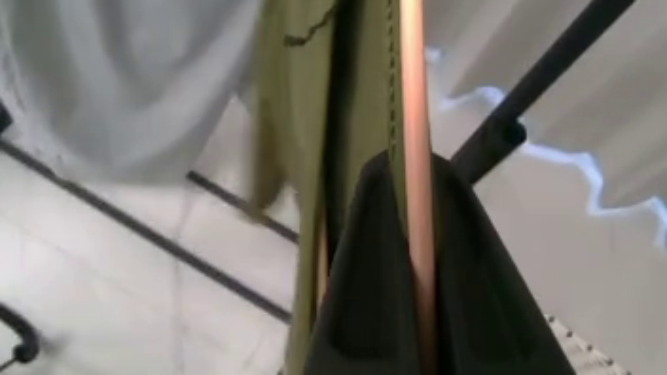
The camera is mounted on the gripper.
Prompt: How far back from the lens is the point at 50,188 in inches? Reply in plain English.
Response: The image puts the point at 50,188 at a depth of 45.6 in.

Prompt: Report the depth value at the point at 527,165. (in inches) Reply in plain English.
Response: Along the camera's viewing axis, the point at 527,165 is 55.7 in out.

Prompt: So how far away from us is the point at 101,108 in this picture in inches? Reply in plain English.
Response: By my estimate, the point at 101,108 is 28.4 in from the camera.

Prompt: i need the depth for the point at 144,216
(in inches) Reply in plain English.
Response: The z-distance from the camera to the point at 144,216 is 46.3 in.

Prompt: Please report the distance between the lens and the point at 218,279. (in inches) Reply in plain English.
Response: The range from the camera to the point at 218,279 is 45.9 in.

